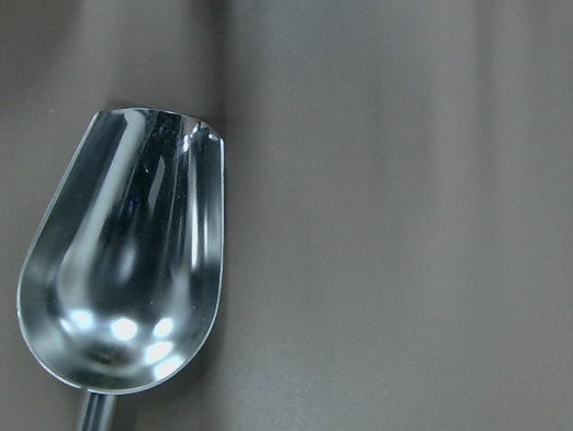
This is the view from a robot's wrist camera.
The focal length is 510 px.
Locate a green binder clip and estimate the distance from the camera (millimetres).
I can't tell, because I don't see any green binder clip.
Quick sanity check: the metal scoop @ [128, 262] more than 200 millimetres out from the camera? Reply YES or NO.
YES
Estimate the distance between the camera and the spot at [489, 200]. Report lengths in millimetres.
About 295 millimetres from the camera.
